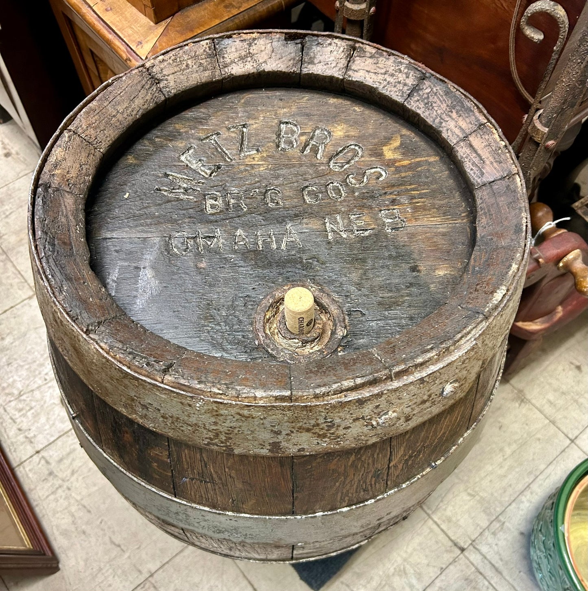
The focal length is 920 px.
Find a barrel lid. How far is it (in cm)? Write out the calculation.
Pixel: (267, 223)
Opposite edges: (33, 244), (523, 233)
Size in the image = sqrt((523 - 33)^2 + (244 - 233)^2) = 490 px
Real size: about 40.3 cm
Depth = focal length * real size / size in the image = 920 * 40.3 / 490 = 75.7 cm
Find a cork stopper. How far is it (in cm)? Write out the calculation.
Pixel: (299, 310)
Opposite edges: (297, 287), (300, 334)
Size in the image = sqrt((300 - 297)^2 + (334 - 287)^2) = 47 px
Real size: about 3.5 cm
Depth = focal length * real size / size in the image = 920 * 3.5 / 47 = 68.5 cm
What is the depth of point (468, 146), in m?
0.77
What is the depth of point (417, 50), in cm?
96.1
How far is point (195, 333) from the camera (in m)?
0.72
